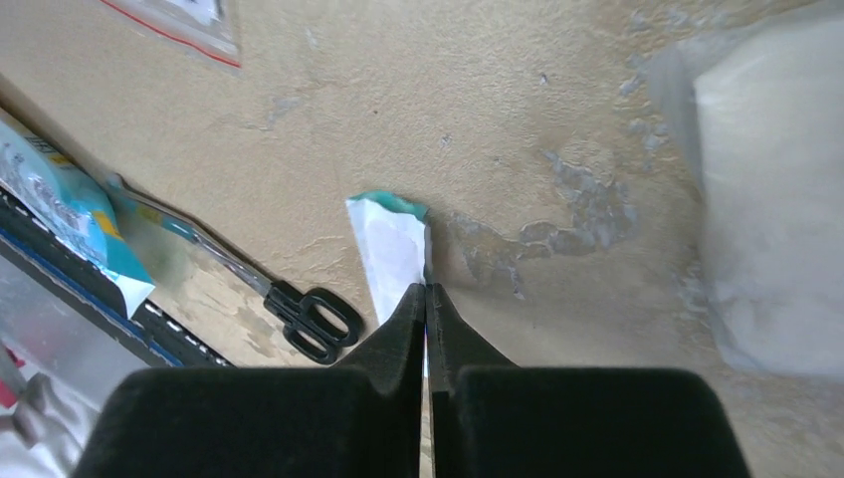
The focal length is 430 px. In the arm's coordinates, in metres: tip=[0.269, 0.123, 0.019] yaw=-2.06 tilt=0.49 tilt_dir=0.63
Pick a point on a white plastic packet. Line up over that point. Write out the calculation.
White plastic packet: at (745, 92)
Going straight down, the gripper lands at: (434, 276)
Gap right in the image ≈ 0.064 m
Gap up in the image ≈ 0.080 m
Image right, in the arm's axes = (cos(yaw), sin(yaw)) = (cos(-2.06), sin(-2.06)) = (-0.470, -0.883)
Image up, in the arm's axes = (-sin(yaw), cos(yaw)) = (0.883, -0.470)
Move = gap right × image right + gap up × image up = 0.064 × (-0.470, -0.883) + 0.080 × (0.883, -0.470) = (0.041, -0.094) m
Goal = tip + move = (0.269, 0.123) + (0.041, -0.094) = (0.310, 0.029) m
Distance to move = √(0.041² + (-0.094)²) = 0.103 m
Lined up already (within 0.02 m)? 0.103 ≥ 0.02, so no
